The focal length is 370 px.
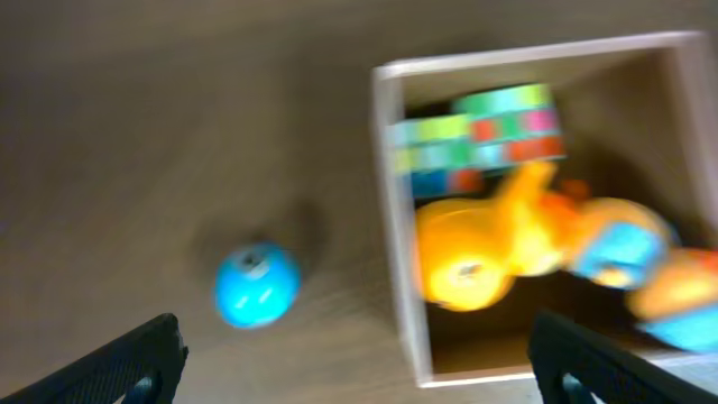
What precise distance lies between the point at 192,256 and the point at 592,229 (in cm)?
31.0

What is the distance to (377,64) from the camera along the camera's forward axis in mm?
340

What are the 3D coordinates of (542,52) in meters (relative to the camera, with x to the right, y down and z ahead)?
(0.117, -0.097, 0.233)

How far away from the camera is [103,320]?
0.311 metres

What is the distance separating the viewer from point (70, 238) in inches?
12.68

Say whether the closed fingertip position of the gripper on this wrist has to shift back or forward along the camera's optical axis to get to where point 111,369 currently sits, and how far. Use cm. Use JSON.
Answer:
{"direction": "back", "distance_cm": 2.6}

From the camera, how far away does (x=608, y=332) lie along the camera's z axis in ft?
0.865

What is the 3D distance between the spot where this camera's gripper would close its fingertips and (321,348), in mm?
228

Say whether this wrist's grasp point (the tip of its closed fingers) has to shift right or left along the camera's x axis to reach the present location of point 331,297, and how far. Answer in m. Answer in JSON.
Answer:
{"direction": "left", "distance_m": 0.024}

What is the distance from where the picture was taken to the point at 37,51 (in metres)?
0.350

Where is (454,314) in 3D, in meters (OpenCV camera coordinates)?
(0.078, 0.093, 0.301)

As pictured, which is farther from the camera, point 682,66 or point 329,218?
point 329,218

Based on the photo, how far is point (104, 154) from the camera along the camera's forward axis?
333 mm

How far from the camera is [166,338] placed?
88mm

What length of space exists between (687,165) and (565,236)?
0.083 m

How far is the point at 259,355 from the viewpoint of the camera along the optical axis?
0.303m

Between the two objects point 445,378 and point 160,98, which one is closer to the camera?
point 445,378

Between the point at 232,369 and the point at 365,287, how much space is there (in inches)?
5.09

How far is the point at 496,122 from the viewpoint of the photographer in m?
0.267

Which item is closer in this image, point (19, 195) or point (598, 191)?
point (598, 191)

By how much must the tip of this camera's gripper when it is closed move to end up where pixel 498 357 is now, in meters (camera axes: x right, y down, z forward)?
(0.093, 0.069, 0.145)

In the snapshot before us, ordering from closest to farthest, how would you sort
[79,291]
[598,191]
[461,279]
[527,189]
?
[461,279] → [527,189] → [598,191] → [79,291]

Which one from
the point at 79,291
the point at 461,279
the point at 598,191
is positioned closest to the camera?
the point at 461,279

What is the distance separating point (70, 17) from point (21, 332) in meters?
0.298

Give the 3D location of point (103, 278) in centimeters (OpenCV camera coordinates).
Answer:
(-22.5, 6.7, 31.6)

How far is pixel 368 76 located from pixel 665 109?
0.226 m

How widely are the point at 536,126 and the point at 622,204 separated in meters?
0.078
